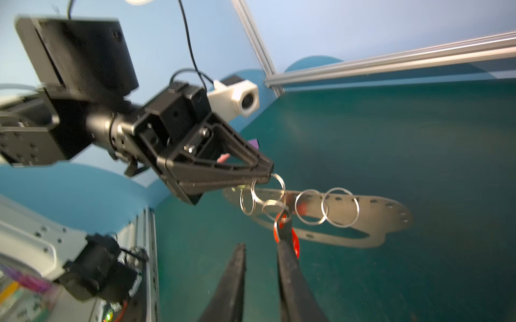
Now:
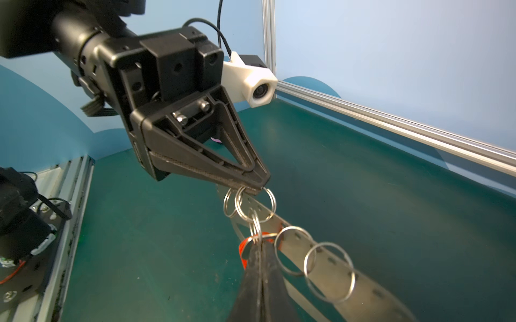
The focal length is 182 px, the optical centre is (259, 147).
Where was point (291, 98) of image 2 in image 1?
[298, 85]
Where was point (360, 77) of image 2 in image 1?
[356, 32]
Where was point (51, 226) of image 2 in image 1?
[137, 270]
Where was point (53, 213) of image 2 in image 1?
[136, 259]
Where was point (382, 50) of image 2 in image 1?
out of view
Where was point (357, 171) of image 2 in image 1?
[386, 125]
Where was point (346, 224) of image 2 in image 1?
[387, 183]
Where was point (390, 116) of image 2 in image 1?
[402, 53]
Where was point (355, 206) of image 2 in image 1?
[393, 161]
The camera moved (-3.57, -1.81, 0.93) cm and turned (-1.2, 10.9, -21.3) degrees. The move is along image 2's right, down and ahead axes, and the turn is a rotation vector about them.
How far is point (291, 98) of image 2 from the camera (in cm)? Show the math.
Match in image 1: (298, 85)
Lens distortion: small
Corrected for the turn = (298, 85) rotated by (1.2, -10.9, 21.3) degrees = (284, 95)
Disparity in x = 284 − 291 = -7 px, too small to triangulate
Estimated depth ≈ 78.3 cm
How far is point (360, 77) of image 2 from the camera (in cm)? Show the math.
Match in image 1: (356, 32)
Lens distortion: small, but non-square pixels can throw off triangulation
Estimated depth ≈ 53.2 cm
